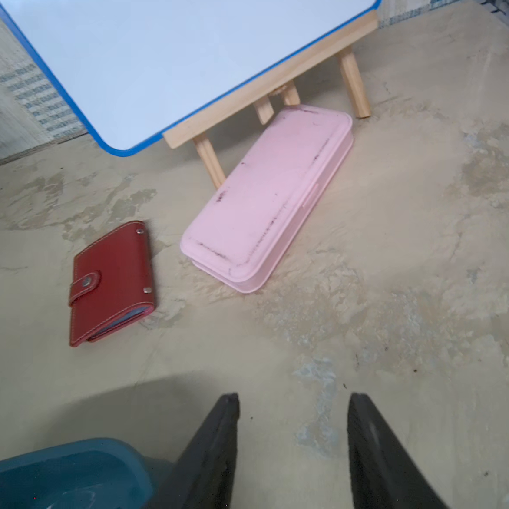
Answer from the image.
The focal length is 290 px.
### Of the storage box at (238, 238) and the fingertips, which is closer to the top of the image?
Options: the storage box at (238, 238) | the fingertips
the storage box at (238, 238)

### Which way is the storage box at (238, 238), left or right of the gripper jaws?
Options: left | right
left

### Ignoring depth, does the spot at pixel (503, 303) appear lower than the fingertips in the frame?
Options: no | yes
no

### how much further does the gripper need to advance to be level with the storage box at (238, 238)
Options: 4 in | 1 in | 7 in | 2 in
7 in

